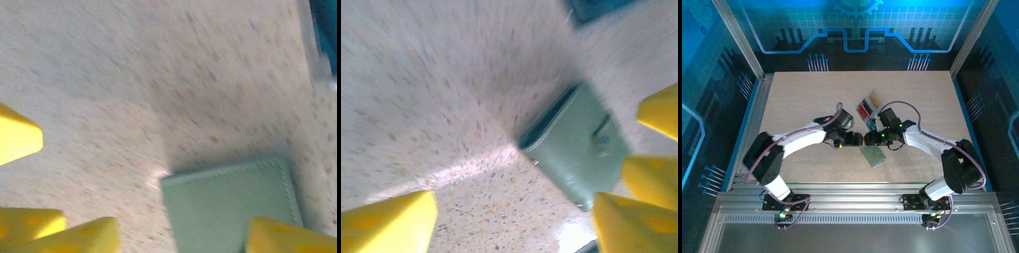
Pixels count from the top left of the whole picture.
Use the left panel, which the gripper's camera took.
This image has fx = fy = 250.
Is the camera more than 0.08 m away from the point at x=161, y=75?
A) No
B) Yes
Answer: B) Yes
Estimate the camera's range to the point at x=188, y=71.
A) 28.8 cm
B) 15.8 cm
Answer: B) 15.8 cm
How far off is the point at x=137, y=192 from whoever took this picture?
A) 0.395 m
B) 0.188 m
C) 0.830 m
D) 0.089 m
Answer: B) 0.188 m
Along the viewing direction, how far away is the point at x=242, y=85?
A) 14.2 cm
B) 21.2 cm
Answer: A) 14.2 cm
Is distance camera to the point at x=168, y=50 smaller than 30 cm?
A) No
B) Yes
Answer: B) Yes
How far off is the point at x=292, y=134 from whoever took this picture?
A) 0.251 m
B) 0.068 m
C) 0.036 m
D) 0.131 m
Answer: D) 0.131 m
